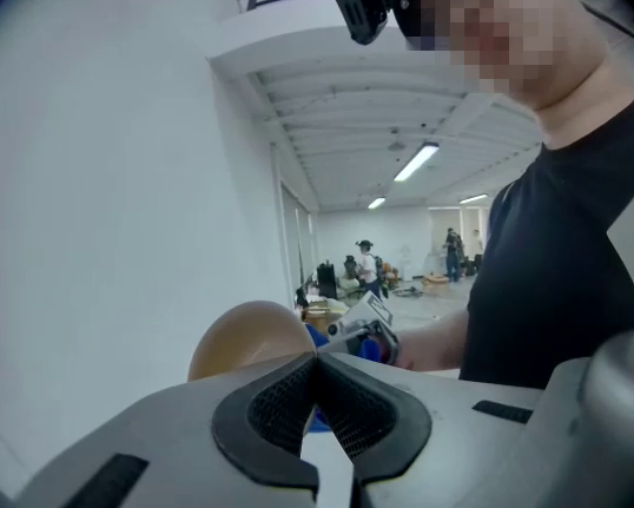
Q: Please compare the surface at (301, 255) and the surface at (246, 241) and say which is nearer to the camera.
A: surface at (246, 241)
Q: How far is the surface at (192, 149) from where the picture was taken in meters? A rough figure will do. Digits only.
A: 0.6
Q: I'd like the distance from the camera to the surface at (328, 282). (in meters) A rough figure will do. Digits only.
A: 4.0
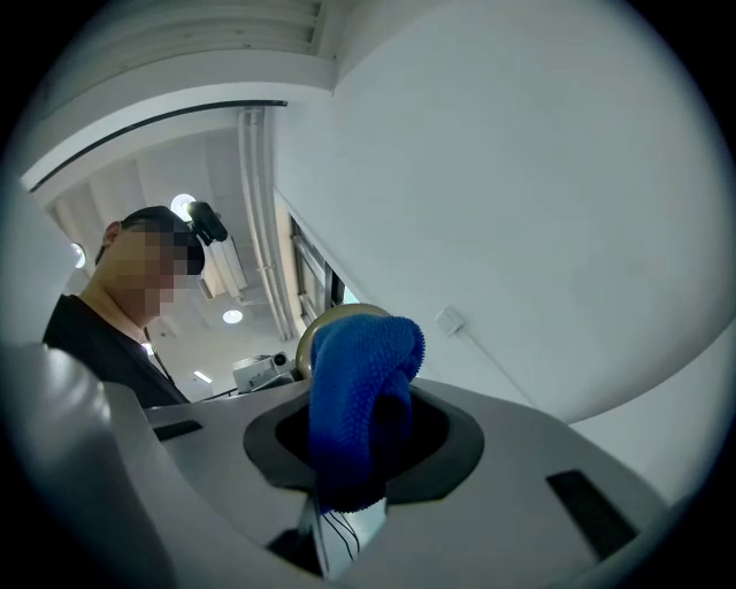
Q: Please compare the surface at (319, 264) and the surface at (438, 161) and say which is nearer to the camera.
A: surface at (438, 161)
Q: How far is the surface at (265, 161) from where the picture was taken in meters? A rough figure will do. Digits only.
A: 2.2
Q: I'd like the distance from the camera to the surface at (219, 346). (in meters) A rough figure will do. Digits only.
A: 4.0
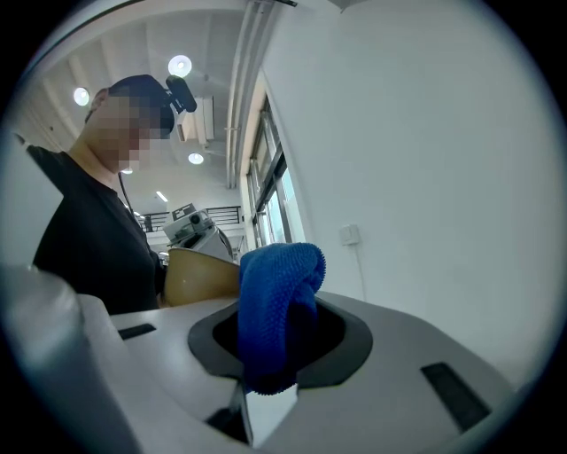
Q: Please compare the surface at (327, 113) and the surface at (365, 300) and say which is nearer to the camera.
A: surface at (365, 300)
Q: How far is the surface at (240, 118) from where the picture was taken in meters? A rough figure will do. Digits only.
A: 2.8
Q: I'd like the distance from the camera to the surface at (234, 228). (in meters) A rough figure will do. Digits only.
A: 5.0
